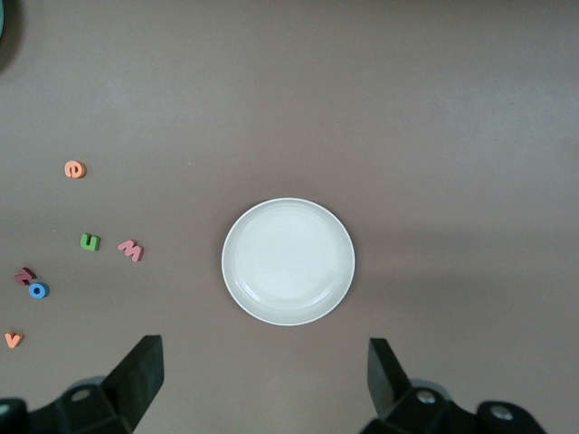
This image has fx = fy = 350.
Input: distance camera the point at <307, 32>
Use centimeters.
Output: 48.6 cm
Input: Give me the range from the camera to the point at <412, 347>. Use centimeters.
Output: 57.0 cm
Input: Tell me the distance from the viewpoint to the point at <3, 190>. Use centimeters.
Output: 52.5 cm
